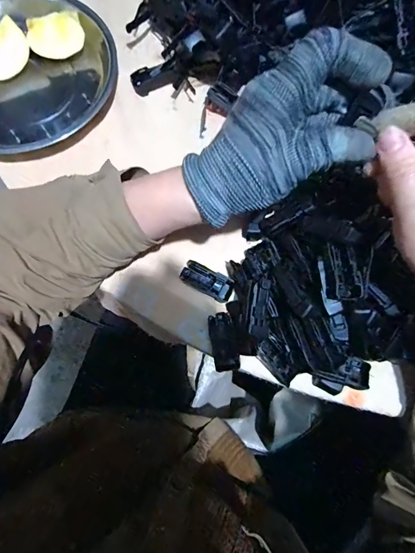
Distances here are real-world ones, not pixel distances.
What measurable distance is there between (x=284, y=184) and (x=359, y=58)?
0.074 meters

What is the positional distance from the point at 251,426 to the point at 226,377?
9.0 cm

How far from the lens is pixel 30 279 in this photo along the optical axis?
0.820 ft

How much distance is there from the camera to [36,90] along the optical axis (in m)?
0.393

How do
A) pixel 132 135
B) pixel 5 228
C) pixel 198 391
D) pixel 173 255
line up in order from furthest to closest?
pixel 198 391 > pixel 132 135 > pixel 173 255 > pixel 5 228

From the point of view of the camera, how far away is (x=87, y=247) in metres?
0.252

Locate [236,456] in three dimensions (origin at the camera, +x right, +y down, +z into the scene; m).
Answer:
(0.038, 0.234, 0.446)

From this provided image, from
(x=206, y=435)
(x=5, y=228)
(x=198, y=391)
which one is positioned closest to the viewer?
(x=5, y=228)

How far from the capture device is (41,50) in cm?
35.8

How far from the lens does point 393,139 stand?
20.2cm

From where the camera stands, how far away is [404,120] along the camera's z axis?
0.201 metres

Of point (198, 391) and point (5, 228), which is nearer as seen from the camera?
point (5, 228)

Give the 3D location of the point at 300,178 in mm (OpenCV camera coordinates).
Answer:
(56, -59, 211)

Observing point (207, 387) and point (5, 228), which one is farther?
point (207, 387)

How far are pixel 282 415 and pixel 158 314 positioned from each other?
351 millimetres

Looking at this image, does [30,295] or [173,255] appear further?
[173,255]

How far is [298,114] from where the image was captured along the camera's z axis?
0.657 ft

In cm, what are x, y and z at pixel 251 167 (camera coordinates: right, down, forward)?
(2.5, -6.4, 20.4)

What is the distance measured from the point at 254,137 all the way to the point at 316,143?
3.9 centimetres

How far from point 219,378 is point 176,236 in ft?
1.050

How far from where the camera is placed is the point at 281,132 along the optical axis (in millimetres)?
197

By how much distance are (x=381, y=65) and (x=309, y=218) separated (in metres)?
0.113

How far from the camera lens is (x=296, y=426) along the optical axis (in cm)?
52.7
